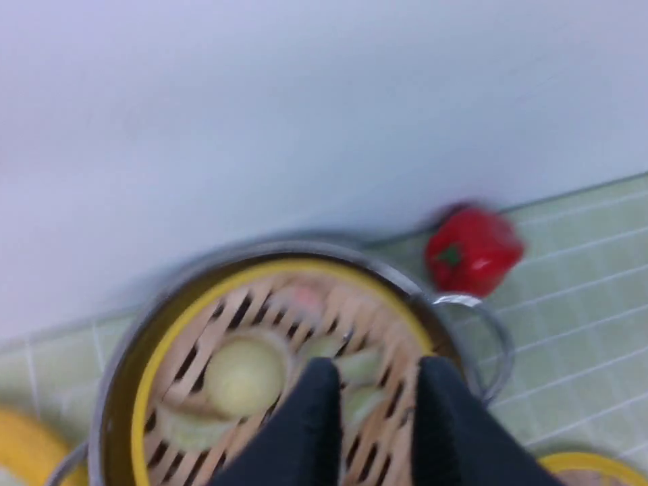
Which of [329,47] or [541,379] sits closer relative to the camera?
[329,47]

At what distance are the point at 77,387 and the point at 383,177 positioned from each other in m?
0.270

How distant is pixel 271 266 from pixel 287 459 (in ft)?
1.157

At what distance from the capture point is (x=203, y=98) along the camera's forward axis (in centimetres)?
27.2

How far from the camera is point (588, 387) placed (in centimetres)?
55.8

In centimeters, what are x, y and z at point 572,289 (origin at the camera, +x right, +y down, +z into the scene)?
(25.1, 4.7, 60.1)

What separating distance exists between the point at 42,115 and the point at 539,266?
48.9cm

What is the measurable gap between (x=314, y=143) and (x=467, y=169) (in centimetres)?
16.6

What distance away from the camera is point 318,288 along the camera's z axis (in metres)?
0.428

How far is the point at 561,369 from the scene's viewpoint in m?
0.559

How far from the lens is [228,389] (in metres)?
0.379

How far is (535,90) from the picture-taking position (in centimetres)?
37.8

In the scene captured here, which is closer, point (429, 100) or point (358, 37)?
point (358, 37)

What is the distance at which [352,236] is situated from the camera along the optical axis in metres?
0.508

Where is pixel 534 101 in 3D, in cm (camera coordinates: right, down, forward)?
(13.8, -9.3, 39.2)

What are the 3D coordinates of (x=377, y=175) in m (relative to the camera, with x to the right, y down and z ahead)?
(0.037, -0.047, 0.420)

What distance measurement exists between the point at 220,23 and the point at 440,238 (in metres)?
0.343

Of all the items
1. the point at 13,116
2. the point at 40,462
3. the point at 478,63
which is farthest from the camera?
the point at 40,462

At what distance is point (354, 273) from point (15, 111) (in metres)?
0.256

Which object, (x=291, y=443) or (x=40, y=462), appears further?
(x=40, y=462)

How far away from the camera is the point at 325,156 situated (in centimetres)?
36.6

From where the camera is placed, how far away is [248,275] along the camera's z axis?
0.426m

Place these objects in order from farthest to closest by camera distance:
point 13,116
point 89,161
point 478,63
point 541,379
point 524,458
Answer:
1. point 541,379
2. point 478,63
3. point 89,161
4. point 13,116
5. point 524,458
